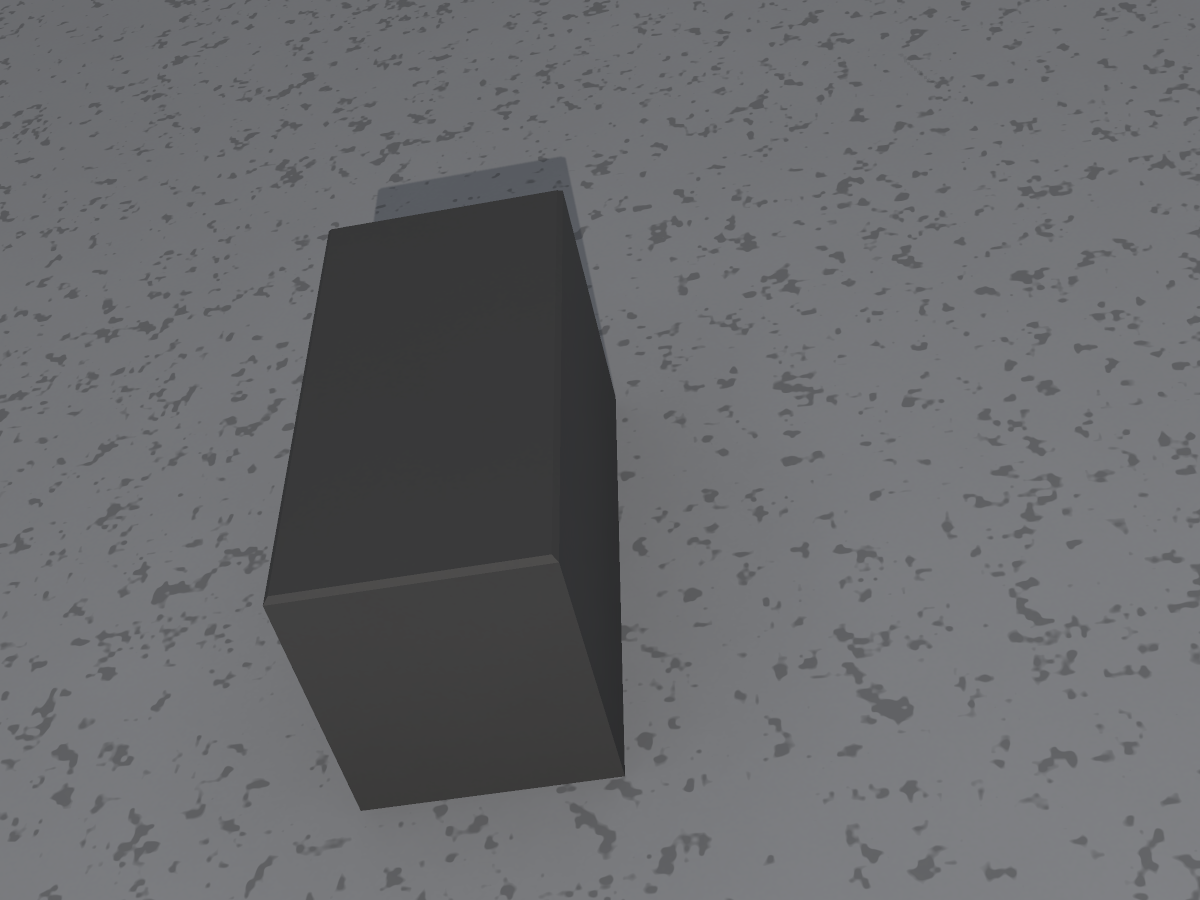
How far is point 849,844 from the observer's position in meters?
0.24

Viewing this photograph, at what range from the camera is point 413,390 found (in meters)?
0.26

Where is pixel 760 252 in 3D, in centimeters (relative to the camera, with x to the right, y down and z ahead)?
(3.0, -3.7, 34.1)

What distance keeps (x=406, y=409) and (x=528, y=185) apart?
131 mm

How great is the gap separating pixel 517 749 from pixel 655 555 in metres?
0.05

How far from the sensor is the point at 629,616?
0.28 metres

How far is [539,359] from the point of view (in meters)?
0.26

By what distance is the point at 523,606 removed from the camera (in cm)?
23.1

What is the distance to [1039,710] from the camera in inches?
9.85

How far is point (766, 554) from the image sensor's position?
283 mm

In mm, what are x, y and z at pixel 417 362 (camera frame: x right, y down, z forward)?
(-26, -13, 260)

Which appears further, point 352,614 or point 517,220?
point 517,220

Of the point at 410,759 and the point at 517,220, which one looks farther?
the point at 517,220

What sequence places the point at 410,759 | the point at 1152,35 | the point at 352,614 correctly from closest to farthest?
the point at 352,614, the point at 410,759, the point at 1152,35

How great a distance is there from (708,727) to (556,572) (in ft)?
0.15

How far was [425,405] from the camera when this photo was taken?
253mm

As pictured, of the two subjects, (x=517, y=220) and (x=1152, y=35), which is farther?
(x=1152, y=35)

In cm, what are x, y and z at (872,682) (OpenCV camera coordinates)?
(3.9, 3.4, 26.0)

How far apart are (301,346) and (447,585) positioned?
0.13 metres

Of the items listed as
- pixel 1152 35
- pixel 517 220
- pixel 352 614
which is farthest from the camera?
pixel 1152 35

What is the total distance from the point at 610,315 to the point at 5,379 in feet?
0.41

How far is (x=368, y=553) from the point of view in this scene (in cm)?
23.3

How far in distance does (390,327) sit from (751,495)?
0.07m
